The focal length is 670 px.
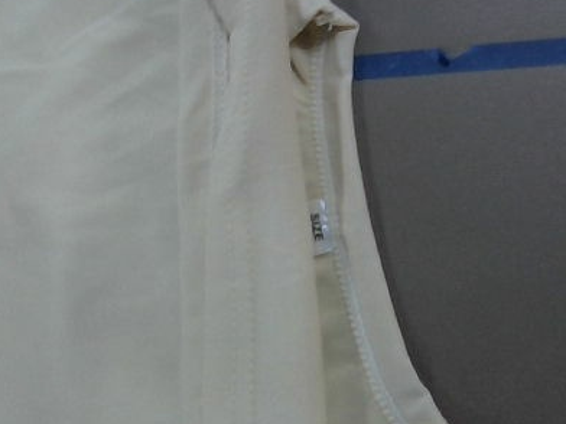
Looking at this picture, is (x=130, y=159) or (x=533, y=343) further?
(x=130, y=159)

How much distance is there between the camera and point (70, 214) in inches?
10.37

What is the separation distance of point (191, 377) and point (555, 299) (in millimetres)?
127

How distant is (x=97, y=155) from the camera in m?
0.26

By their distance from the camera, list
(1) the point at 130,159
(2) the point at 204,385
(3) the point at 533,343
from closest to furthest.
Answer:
1. (3) the point at 533,343
2. (2) the point at 204,385
3. (1) the point at 130,159

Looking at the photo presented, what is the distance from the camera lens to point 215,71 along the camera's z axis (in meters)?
0.26

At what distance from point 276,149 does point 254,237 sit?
32mm

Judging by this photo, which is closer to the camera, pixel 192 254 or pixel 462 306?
pixel 462 306

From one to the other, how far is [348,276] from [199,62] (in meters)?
0.10

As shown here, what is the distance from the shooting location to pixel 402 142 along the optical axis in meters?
0.24

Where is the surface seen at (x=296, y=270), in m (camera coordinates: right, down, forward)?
(0.005, 0.020, 0.231)

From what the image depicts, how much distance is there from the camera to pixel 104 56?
0.879 ft

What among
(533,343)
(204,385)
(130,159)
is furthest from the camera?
(130,159)

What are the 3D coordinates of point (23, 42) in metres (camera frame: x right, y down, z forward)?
(-0.107, -0.070, 0.276)

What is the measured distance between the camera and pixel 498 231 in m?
0.22

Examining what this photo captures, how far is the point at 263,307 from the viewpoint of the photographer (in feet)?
0.76

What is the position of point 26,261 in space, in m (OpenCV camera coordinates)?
(-0.100, 0.019, 0.265)

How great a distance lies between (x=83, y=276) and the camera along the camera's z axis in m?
0.26

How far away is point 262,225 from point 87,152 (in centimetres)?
8.1

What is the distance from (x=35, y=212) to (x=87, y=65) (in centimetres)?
6.3

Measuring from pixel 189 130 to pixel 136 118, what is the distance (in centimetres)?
2.4

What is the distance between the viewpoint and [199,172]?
252 millimetres
